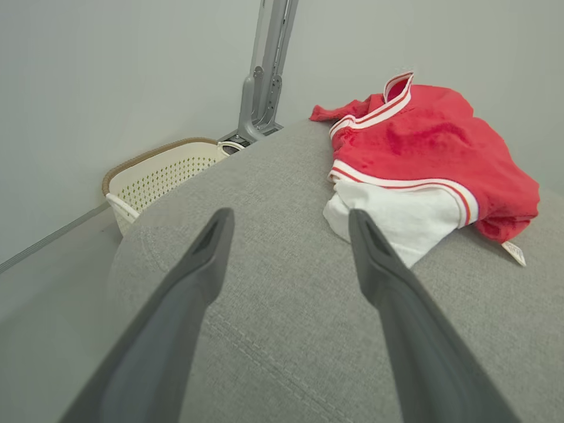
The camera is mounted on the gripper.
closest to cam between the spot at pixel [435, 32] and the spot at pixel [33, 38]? the spot at pixel [33, 38]
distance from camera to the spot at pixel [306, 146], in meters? about 0.362 m
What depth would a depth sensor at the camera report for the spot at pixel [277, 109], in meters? about 0.983 m
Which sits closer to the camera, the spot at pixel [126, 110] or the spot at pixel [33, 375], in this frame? the spot at pixel [33, 375]
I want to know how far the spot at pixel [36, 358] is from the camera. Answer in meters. about 0.400 m
